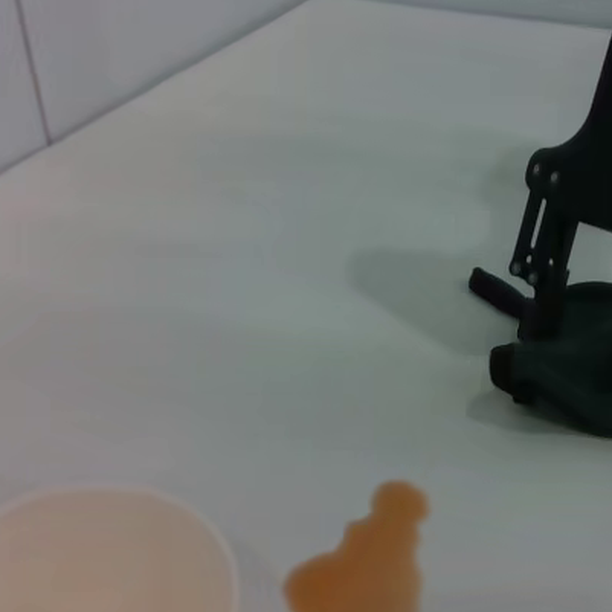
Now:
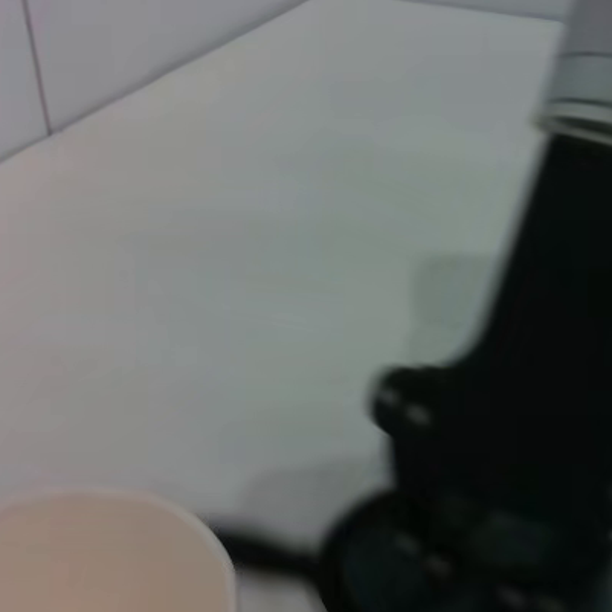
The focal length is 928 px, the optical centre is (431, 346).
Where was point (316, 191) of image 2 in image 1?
[310, 194]
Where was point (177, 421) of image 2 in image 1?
[180, 421]
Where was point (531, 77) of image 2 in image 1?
[520, 76]
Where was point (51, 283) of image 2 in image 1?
[55, 290]
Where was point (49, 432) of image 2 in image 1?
[57, 434]
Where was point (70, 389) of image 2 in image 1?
[76, 392]
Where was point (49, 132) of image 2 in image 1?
[49, 142]
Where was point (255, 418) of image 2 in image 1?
[254, 416]
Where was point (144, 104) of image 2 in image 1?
[141, 112]
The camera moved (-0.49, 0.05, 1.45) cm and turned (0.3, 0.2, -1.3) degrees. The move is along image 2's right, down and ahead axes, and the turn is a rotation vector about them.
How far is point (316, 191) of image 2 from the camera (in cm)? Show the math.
Match in image 1: (310, 194)
Lens distortion: small
Without the rotation = (310, 194) rotated by (-0.3, -0.2, 1.3) degrees = (310, 196)
Disparity in x = 310 - 316 = -6 px, too small to triangulate
Estimated depth: about 52.8 cm
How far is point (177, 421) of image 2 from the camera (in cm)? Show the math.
Match in image 1: (180, 421)
Lens distortion: small
Without the rotation = (180, 421) rotated by (-0.3, -0.2, 1.3) degrees = (175, 420)
Disparity in x = 175 - 177 = -2 px, too small to triangulate
Estimated depth: about 35.9 cm
